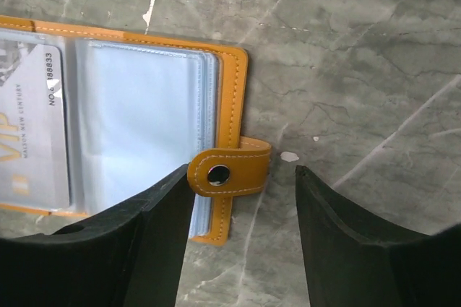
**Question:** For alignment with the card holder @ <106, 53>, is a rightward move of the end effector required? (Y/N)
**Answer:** N

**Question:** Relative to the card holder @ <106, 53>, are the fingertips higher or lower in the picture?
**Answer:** lower

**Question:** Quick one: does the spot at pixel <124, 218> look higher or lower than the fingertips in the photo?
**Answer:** lower

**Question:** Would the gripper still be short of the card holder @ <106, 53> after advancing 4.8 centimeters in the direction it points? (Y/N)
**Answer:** N

